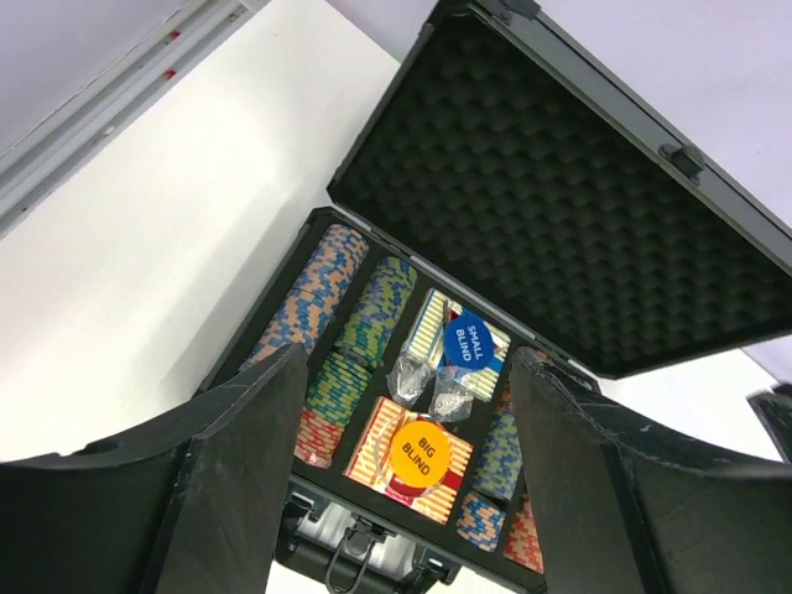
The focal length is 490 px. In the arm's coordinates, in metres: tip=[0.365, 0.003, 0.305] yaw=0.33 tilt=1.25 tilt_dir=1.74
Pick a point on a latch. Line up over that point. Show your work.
Latch: pixel (359, 538)
Where the gripper would land: (258, 426)
Offset right in the image ≈ 0.081 m
Offset up in the image ≈ -0.084 m
Image right, in the arm's axes = (cos(yaw), sin(yaw)) = (cos(0.33), sin(0.33)) = (0.946, 0.324)
Image up, in the arm's axes = (-sin(yaw), cos(yaw)) = (-0.324, 0.946)
Move = offset right * image right + offset up * image up = 0.081 * (0.946, 0.324) + (-0.084) * (-0.324, 0.946) = (0.104, -0.053) m
Goal = tip + move = (0.365, 0.003) + (0.104, -0.053) = (0.469, -0.050) m
Distance to move = sqrt(0.104^2 + (-0.053)^2) = 0.117 m
Lined up before moving (within 0.02 m)? 0.117 >= 0.02, so no
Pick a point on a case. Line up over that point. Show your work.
Case: pixel (540, 198)
Where the gripper would land: (258, 426)
Offset right in the image ≈ 0.163 m
Offset up in the image ≈ 0.160 m
Image right, in the arm's axes = (cos(yaw), sin(yaw)) = (cos(0.33), sin(0.33)) = (0.946, 0.324)
Image up, in the arm's axes = (-sin(yaw), cos(yaw)) = (-0.324, 0.946)
Move = offset right * image right + offset up * image up = 0.163 * (0.946, 0.324) + 0.160 * (-0.324, 0.946) = (0.102, 0.204) m
Goal = tip + move = (0.365, 0.003) + (0.102, 0.204) = (0.467, 0.207) m
Distance to move = sqrt(0.102^2 + 0.204^2) = 0.228 m
Lined up before moving (within 0.02 m)? 0.228 >= 0.02, so no
